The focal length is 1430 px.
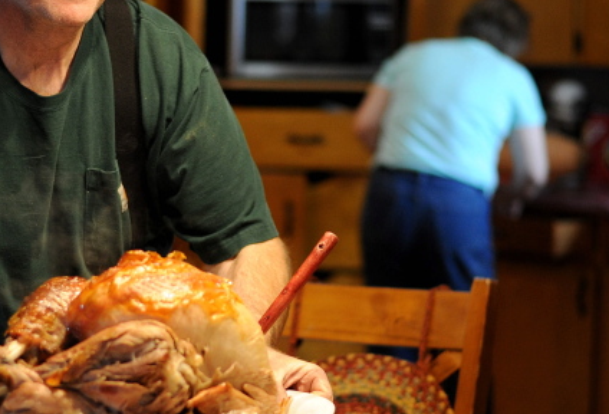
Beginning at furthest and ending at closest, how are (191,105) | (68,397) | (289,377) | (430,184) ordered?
1. (430,184)
2. (191,105)
3. (289,377)
4. (68,397)

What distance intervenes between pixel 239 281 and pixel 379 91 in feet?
8.04

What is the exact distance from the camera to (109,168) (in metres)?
2.12

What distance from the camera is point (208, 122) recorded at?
2197 millimetres

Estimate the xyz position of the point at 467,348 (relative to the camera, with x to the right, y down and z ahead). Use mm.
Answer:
(275, 240, 2430)

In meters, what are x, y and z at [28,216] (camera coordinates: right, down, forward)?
(-0.40, 0.01, 2.04)

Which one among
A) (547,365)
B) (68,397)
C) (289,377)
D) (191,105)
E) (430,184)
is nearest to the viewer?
(68,397)

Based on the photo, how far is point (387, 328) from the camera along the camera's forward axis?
8.46 feet

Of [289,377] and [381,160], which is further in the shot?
[381,160]

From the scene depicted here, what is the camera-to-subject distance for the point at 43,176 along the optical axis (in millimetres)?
2054

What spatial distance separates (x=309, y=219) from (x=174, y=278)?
3547 millimetres

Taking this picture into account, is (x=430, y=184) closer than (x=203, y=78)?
No

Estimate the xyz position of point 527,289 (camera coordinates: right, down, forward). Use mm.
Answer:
(785, 292, 5075)

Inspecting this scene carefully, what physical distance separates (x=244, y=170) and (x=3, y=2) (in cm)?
45

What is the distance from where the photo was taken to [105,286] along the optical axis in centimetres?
148

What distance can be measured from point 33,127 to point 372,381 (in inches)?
31.5

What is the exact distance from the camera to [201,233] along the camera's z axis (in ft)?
7.22

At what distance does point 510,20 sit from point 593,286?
107 centimetres

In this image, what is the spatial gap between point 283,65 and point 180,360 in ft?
12.1

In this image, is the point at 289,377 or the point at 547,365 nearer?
the point at 289,377

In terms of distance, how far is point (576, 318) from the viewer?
5.06 metres

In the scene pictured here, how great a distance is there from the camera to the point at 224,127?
2.22 m

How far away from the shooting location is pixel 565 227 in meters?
4.94
